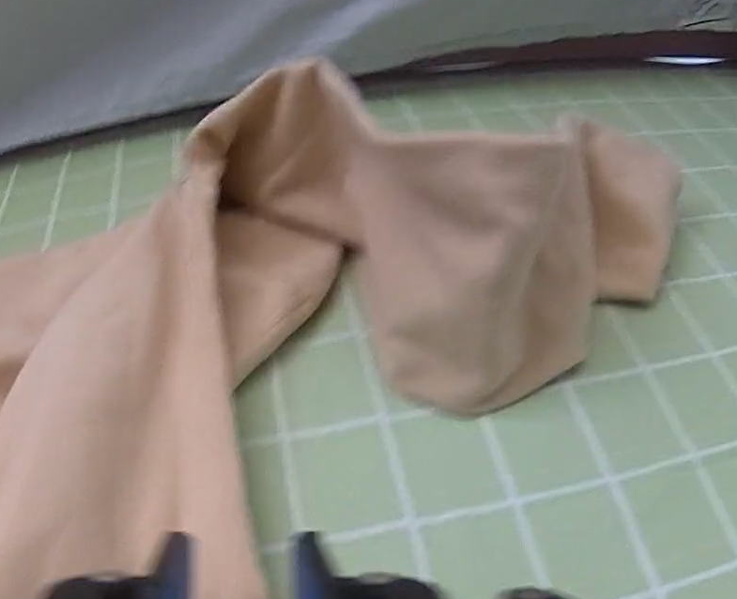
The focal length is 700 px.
Query: Give me the range from the camera to the surface at x=507, y=510. I need it in cm. Just the number.
Result: 23
Query: what depth is the surface at x=196, y=111 at
I need it in cm. Just the number.
Result: 46
Query: I want to know how far the green grid mat at x=657, y=456 is from the camera. I need it in cm. Just the number.
Result: 25
